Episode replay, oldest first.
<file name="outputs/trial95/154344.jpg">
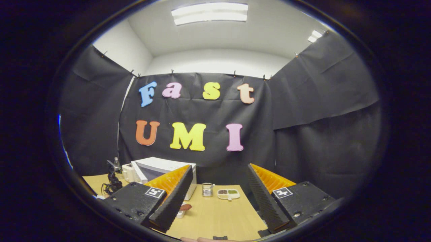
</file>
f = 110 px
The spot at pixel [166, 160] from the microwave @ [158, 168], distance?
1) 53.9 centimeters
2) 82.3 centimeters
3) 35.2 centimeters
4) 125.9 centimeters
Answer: 3
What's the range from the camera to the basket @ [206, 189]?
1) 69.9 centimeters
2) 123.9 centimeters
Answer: 1
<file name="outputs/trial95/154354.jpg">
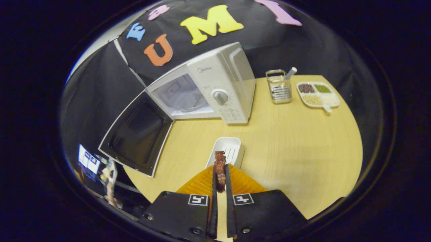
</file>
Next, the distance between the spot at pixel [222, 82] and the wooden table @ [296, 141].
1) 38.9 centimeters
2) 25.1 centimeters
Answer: 2
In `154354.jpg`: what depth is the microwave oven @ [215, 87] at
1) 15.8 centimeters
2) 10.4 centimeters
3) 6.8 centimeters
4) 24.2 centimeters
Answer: 4
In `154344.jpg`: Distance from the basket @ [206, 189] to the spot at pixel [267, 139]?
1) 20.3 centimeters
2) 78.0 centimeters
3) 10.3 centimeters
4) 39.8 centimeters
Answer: 2
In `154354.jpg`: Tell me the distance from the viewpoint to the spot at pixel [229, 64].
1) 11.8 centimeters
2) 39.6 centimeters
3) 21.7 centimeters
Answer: 3
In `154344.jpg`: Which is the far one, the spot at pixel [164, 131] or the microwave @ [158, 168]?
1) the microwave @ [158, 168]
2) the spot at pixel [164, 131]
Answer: 2
